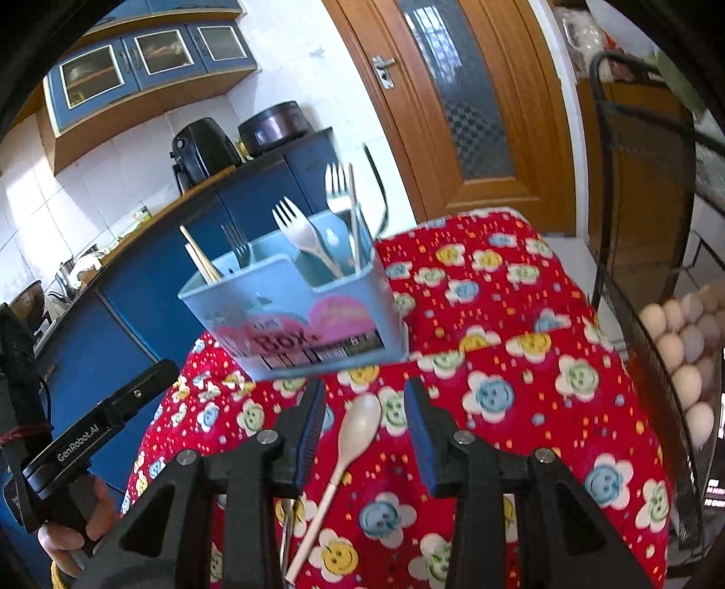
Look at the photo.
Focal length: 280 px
In this image, the depth of the point at <376, 206> is roughly 144.2 centimeters.
Looking through the camera, the spoon near <349, 435> is about 20.4 centimeters away.
Seen from the camera, of the point at <427, 112> and the point at <413, 210> the further one is the point at <413, 210>.
In the real scene, the point at <463, 457> and the spoon near <349, 435> are separated by 14.9 centimeters, point to point.
The camera sees the point at <287, 433> at a depth of 8.2 centimeters.
Weighing the point at <463, 457> against the point at <344, 221> for camera distance, the nearer is the point at <463, 457>.
The distance between the lens and the point at <177, 166> is 78.2 centimeters.
